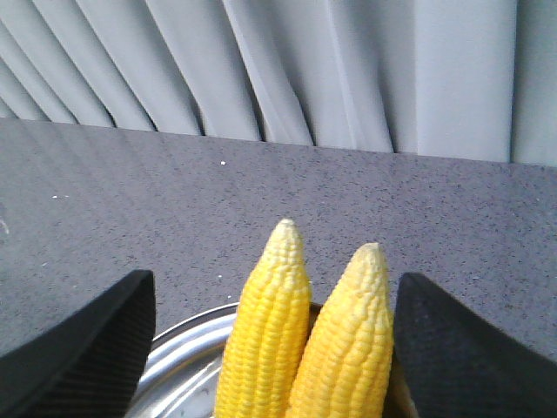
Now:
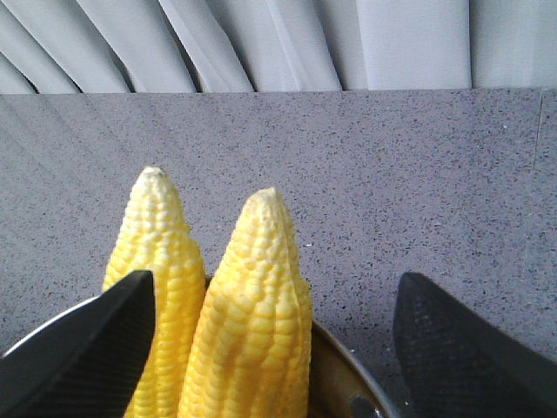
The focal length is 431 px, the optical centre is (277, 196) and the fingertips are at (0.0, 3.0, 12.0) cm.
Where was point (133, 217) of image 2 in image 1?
[273, 253]
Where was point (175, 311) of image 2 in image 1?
[294, 322]
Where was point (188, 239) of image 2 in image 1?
[304, 272]
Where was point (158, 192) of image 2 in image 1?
[292, 238]
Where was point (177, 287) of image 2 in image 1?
[297, 305]
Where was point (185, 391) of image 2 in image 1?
[301, 380]
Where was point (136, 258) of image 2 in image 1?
[272, 281]
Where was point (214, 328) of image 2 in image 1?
[330, 336]
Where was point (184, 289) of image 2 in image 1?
[301, 307]
